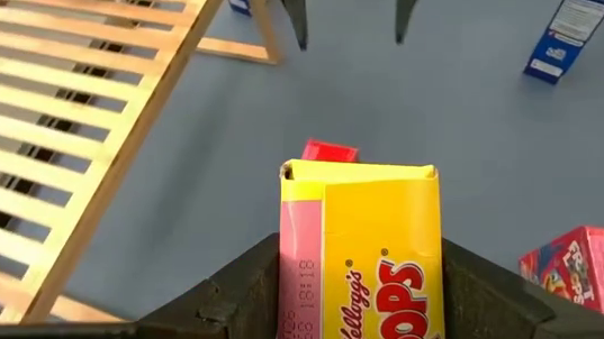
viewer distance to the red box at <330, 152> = 11.7 in
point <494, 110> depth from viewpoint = 16.8 in
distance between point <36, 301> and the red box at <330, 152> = 8.9 in
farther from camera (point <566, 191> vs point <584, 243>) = point <566, 191>
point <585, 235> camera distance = 9.4 in
